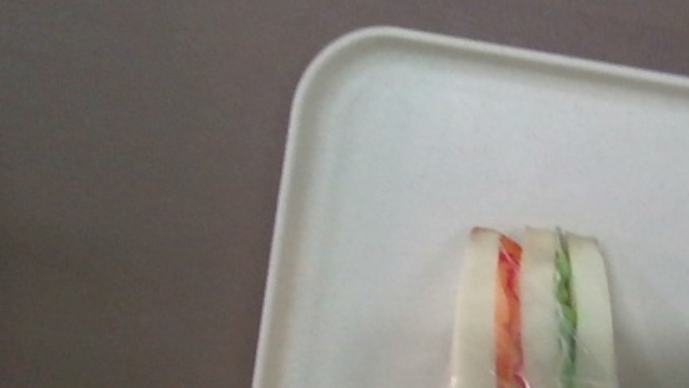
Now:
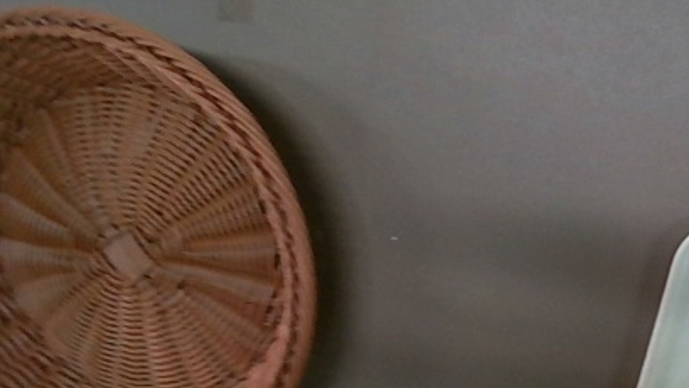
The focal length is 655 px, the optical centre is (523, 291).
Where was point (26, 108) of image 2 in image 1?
out of view
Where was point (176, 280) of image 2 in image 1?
out of view
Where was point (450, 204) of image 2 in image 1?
out of view
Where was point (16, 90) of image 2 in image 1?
out of view
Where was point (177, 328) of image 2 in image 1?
out of view
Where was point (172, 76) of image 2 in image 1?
out of view
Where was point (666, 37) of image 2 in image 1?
out of view
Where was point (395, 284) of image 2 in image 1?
out of view
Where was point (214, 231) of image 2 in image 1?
out of view
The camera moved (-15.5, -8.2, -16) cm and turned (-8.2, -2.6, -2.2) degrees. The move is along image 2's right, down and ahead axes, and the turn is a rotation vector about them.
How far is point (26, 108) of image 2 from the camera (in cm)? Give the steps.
Match in image 1: out of view, so can't triangulate
Depth by eye: about 42.0 cm
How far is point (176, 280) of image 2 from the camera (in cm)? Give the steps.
Match in image 1: out of view, so can't triangulate
Depth by eye: about 43.6 cm
